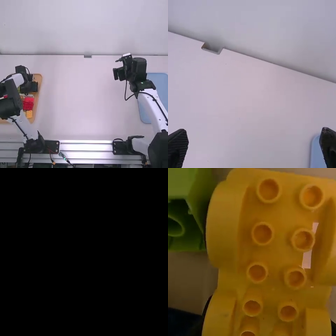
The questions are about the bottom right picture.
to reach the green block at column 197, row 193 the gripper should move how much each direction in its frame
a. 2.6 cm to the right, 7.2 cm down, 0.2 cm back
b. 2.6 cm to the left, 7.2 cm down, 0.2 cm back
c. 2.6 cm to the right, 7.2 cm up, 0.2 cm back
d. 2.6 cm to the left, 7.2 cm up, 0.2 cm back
d.
